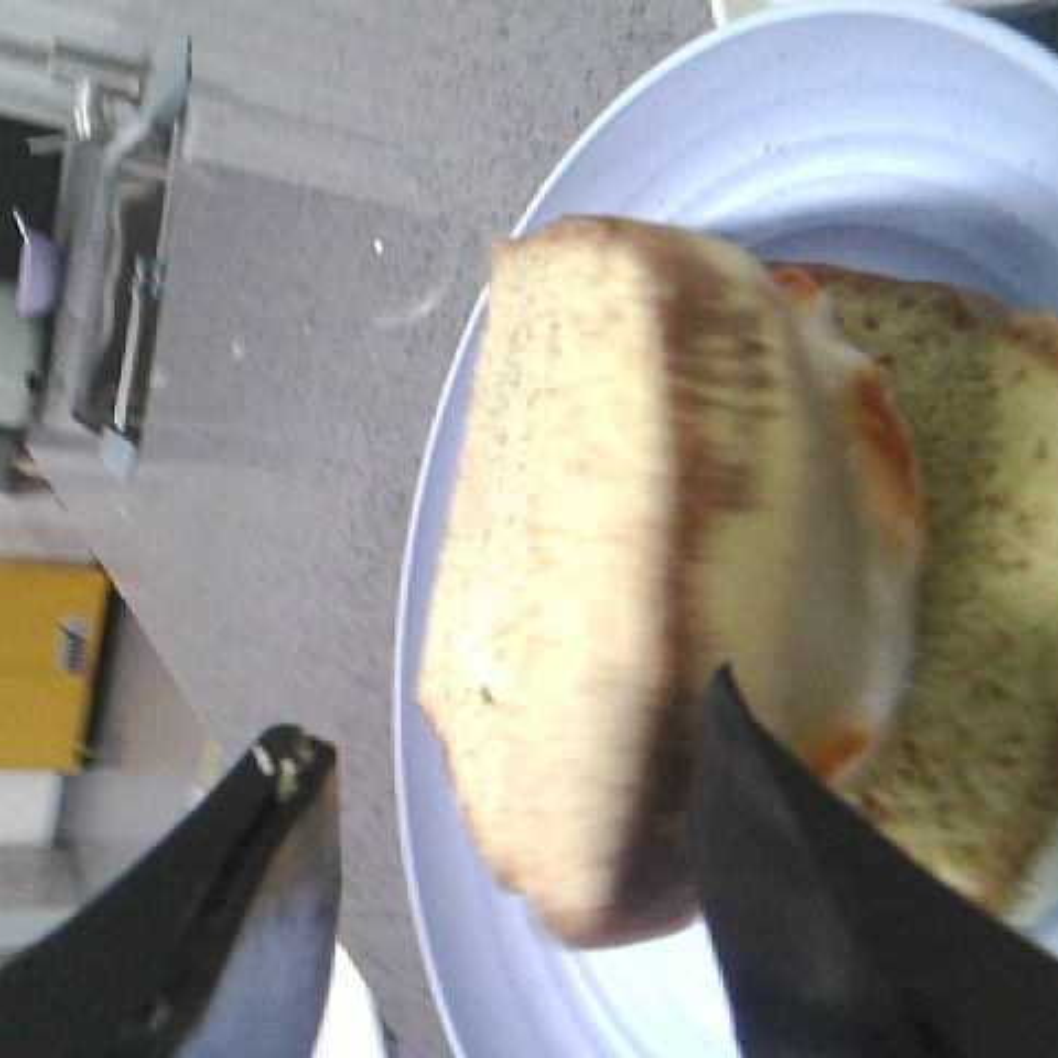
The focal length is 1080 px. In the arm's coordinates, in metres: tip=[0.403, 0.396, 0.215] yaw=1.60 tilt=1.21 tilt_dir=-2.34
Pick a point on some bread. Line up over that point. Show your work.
Bread: pixel (684, 497)
Spot straight below the gripper: (964, 820)
Offset right in the image ≈ 0.006 m, after correcting for the viewing angle (in raw pixels, the point is left of the landing spot)
Offset up in the image ≈ 0.037 m
Image right, in the arm's axes = (cos(yaw), sin(yaw)) = (cos(1.60), sin(1.60)) = (-0.029, 1.000)
Image up, in the arm's axes = (-sin(yaw), cos(yaw)) = (-1.000, -0.029)
Move = offset right × image right + offset up × image up = 0.006 × (-0.029, 1.000) + 0.037 × (-1.000, -0.029) = (-0.037, 0.005) m
Goal = tip + move = (0.403, 0.396) + (-0.037, 0.005) = (0.366, 0.401) m
Length of the move = √((-0.037)² + 0.005²) = 0.037 m
Already lined up (within 0.02 m)? 0.037 ≥ 0.02, so no
